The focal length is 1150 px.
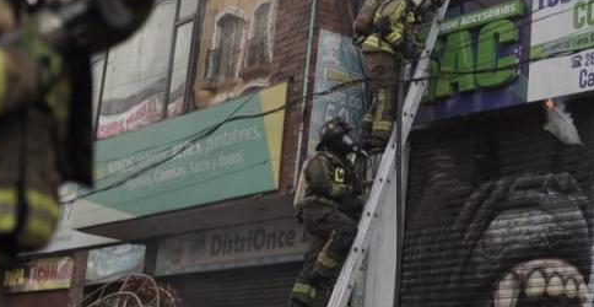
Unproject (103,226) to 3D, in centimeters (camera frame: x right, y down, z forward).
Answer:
(-256, 97, 1533)

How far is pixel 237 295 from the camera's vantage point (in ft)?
46.7

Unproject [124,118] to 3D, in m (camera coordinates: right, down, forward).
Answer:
(-2.47, -0.50, 16.51)

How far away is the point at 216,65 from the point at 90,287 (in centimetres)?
425

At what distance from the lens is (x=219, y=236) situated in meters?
14.7

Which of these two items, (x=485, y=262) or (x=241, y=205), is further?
(x=241, y=205)

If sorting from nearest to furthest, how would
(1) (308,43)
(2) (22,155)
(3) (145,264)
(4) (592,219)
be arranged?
(2) (22,155) < (4) (592,219) < (1) (308,43) < (3) (145,264)

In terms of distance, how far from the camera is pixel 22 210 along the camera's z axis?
2825mm

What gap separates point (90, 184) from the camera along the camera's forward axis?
10.4 feet

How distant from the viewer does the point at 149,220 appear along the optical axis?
47.9ft

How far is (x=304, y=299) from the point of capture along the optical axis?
35.5 feet

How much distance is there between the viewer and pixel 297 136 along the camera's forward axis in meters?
12.4

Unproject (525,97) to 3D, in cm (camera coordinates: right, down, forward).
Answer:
(204, -50, 1019)

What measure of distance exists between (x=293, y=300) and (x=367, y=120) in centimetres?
188

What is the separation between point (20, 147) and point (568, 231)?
754cm

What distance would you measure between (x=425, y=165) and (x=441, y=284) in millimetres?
1241

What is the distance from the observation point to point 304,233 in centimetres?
1313

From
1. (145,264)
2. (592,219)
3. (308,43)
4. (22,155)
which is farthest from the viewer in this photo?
(145,264)

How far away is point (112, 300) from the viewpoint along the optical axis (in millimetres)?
15185

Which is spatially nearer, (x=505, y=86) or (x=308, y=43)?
(x=505, y=86)

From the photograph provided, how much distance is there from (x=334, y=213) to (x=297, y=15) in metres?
3.38

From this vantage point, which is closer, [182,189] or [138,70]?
[182,189]

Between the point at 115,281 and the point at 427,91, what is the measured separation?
648 centimetres
